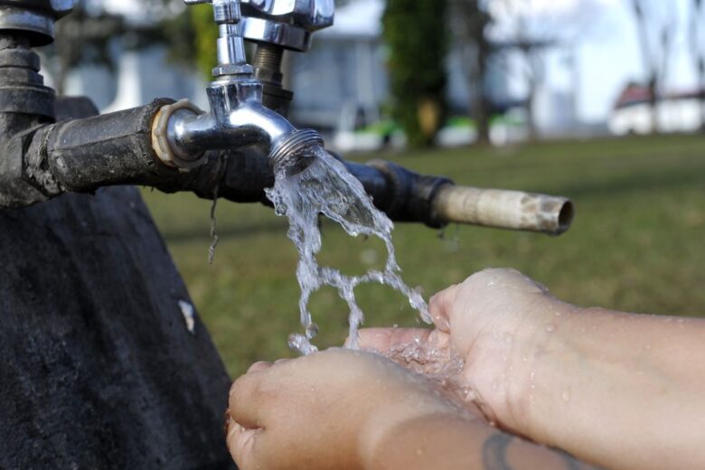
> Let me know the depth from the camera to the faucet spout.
0.851 meters.
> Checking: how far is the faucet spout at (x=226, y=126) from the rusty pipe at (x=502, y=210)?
0.288 meters.
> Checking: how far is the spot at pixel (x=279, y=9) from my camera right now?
0.954 meters.
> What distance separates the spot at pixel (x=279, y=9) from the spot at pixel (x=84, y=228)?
0.227 meters.
